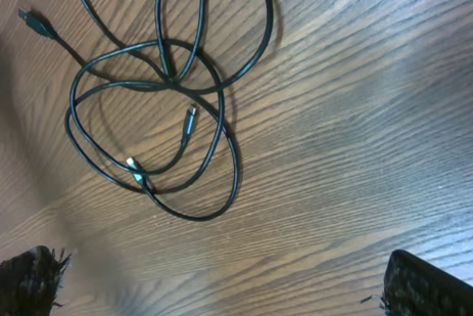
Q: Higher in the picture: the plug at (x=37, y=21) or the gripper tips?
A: the plug at (x=37, y=21)
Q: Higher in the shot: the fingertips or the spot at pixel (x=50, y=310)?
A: the fingertips
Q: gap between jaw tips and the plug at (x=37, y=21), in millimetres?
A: approximately 374 mm
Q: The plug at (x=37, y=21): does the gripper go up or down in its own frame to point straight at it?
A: up
